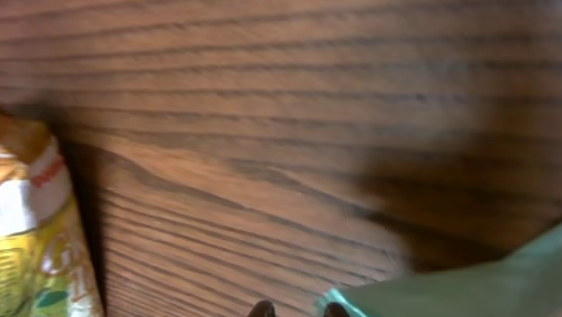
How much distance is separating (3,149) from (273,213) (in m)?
0.081

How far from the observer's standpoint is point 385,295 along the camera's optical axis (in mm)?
110

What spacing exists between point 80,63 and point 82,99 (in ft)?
0.042

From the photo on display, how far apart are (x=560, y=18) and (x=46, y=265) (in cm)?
16.2

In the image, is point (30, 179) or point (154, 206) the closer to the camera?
point (30, 179)

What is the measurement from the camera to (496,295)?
0.100 m

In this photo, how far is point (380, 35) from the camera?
0.348 ft

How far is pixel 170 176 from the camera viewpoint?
0.146 metres

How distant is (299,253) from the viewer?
0.429 ft

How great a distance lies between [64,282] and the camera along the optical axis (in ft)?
0.502

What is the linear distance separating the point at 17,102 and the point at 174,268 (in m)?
0.091

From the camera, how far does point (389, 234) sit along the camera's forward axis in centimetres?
11.7

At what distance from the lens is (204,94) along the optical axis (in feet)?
0.433

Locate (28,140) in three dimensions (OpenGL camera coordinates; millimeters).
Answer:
(-81, 6, -138)

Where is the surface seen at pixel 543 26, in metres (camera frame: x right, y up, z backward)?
(0.058, 0.029, -0.091)

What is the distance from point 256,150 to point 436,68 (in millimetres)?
56

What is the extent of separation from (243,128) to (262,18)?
32 millimetres

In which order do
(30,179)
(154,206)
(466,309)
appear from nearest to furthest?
(466,309)
(30,179)
(154,206)

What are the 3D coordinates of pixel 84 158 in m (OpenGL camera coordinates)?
(-0.074, 0.000, -0.161)

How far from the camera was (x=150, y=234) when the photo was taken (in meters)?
0.156

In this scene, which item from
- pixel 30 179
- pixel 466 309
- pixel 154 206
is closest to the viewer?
pixel 466 309

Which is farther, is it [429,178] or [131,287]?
[131,287]

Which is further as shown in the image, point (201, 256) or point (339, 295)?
point (201, 256)
